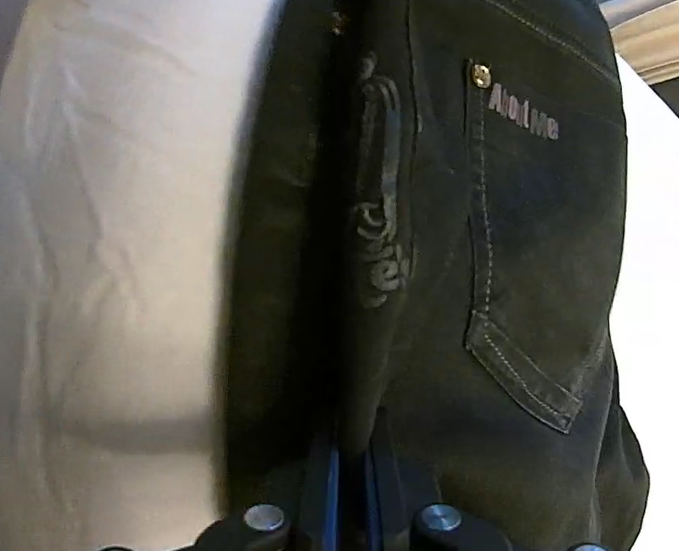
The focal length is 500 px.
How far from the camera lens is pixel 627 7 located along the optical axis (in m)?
1.28

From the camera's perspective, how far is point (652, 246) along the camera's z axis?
36.4cm

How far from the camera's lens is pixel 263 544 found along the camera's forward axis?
6.9 centimetres

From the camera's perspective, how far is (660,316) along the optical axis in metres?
0.37

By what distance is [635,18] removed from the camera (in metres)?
1.27

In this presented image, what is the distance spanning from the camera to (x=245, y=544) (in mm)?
68

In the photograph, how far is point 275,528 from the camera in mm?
72

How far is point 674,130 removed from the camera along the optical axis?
0.47 metres

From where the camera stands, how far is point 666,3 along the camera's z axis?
3.809 feet
